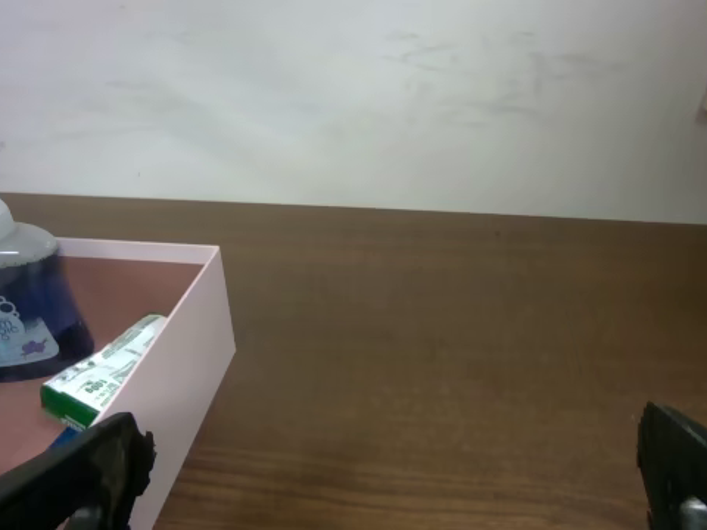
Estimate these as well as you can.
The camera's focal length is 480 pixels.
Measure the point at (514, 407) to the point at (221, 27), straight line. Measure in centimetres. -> approximately 49.6 centimetres
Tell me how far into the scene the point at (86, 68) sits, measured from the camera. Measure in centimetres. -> approximately 57.7 centimetres
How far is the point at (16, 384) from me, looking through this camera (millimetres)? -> approximately 345 millimetres
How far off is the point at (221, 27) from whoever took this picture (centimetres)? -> approximately 53.9 centimetres
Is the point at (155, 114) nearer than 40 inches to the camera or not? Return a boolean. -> true
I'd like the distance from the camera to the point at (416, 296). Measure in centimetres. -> approximately 44.8 centimetres
